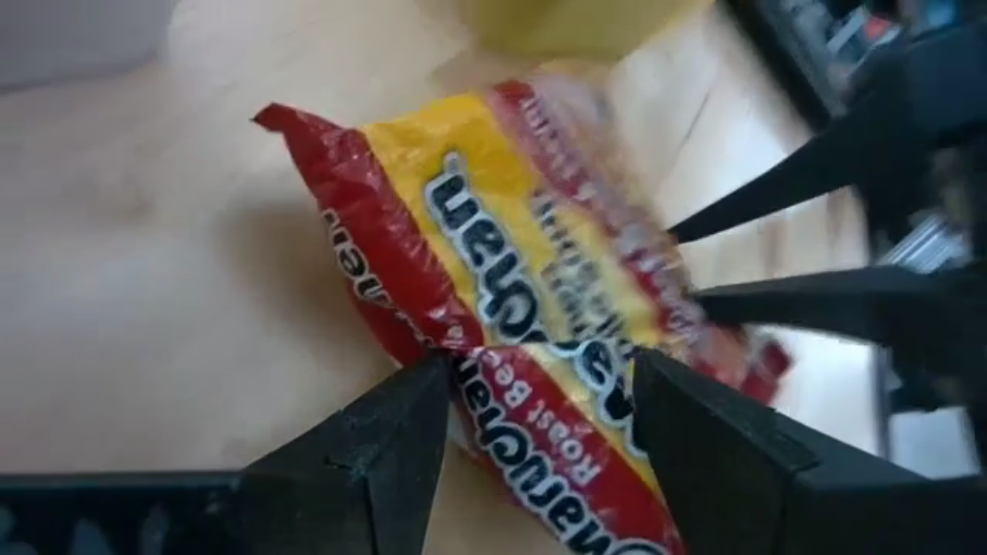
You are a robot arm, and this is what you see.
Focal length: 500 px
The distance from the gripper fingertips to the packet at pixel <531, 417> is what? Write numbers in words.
One centimetre
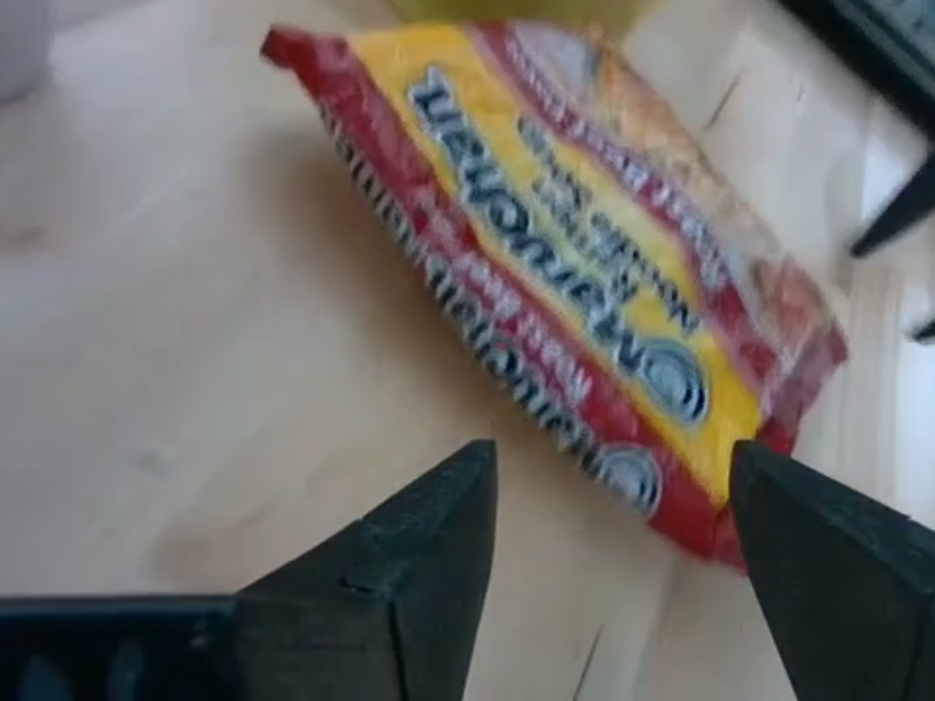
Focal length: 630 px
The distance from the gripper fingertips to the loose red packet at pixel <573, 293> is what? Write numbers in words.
Four centimetres
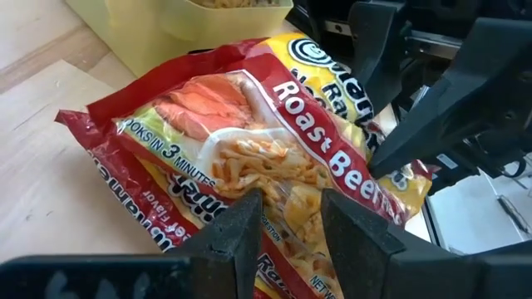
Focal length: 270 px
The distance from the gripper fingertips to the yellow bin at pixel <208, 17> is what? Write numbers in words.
Ten centimetres
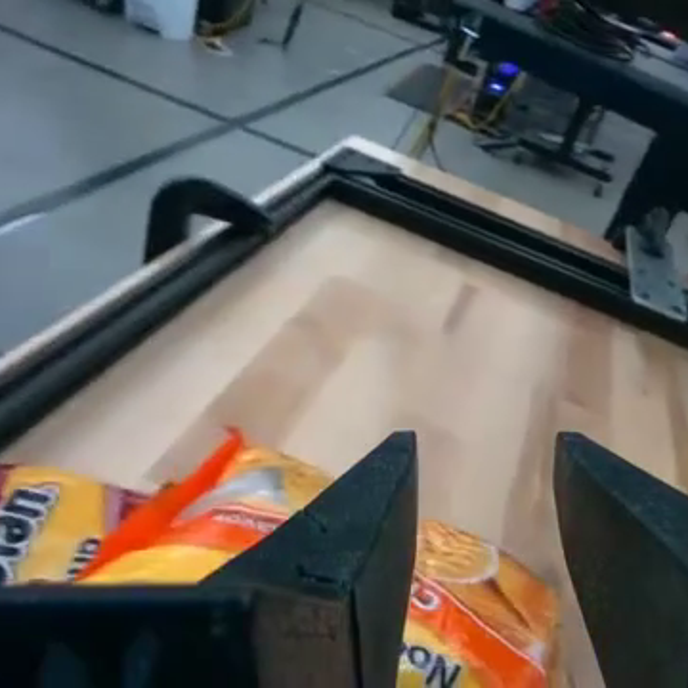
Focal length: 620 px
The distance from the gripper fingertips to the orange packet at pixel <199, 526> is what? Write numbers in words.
Eleven centimetres
